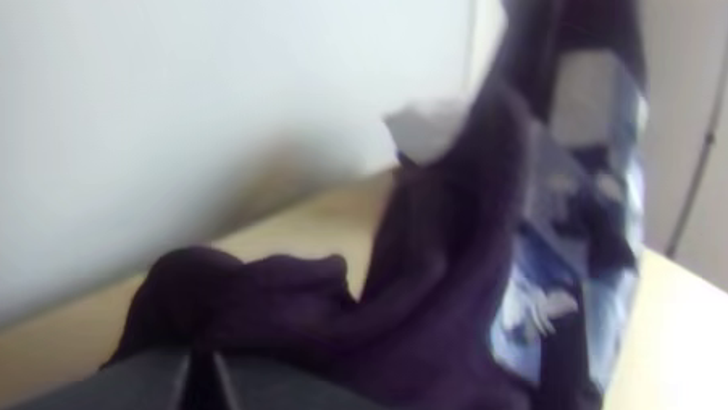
Query: Quick one: the spot at (384,41) or the spot at (305,58), which is farther out from the camera? Reply in plain English.
Result: Checking the spot at (305,58) against the spot at (384,41), the farther from the camera turns out to be the spot at (384,41).
Query: distance from camera to the spot at (136,188)? Reply in plain English.
Result: The spot at (136,188) is at a depth of 694 mm.
Query: In the actual world, the spot at (305,58) is how far from the spot at (667,209)? Reply in plain English.
Result: Measured point to point, the spot at (305,58) and the spot at (667,209) are 1174 mm apart.
Query: So how far is the spot at (218,68) from the spot at (136,188)? Reply in plain English.
Result: The spot at (218,68) and the spot at (136,188) sit about 198 mm from each other.
Query: Estimate the true distance between the spot at (50,117) and the spot at (384,41). Reply in plain English.
Result: Measured in 3D, the distance from the spot at (50,117) to the spot at (384,41) is 606 mm.
Query: what depth is the spot at (667,209) at
Reply in plain English.
Result: In camera coordinates, the spot at (667,209) has a depth of 1444 mm.
Query: camera to the spot at (41,288) distance pls
Reply in plain English.
Result: From the lens, the spot at (41,288) is about 633 mm away.
Query: Need to know the nearer one: the spot at (50,117) or the spot at (218,68). Reply in plain English.
Result: From the camera's viewpoint, the closer of the spot at (50,117) and the spot at (218,68) is the spot at (50,117).
